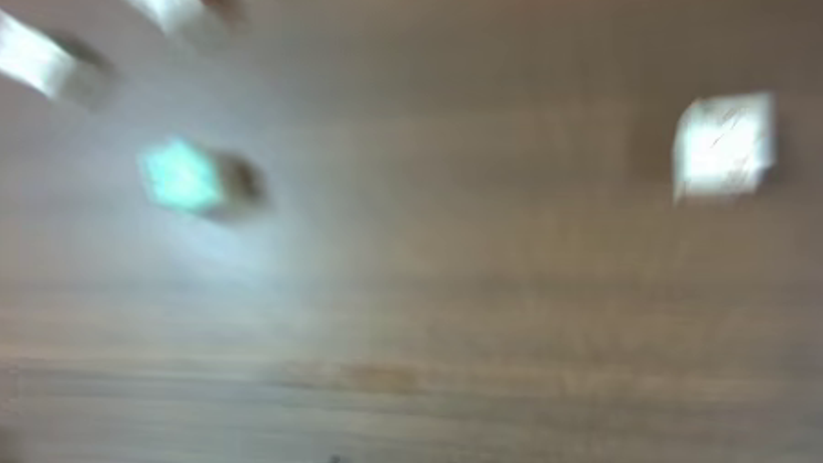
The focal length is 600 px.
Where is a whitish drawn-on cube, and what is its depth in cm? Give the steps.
Pixel: (10, 44)
Edge pixels: (25, 82), (50, 37)
Span in pixels = sqrt((50 - 25)^2 + (82 - 37)^2) = 51 px
Actual span ≈ 3.2 cm
Depth = focal length * actual span / span in pixels = 600 * 3.2 / 51 = 37.6 cm
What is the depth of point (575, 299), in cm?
30.8
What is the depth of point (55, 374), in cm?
39.2
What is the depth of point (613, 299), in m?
0.303
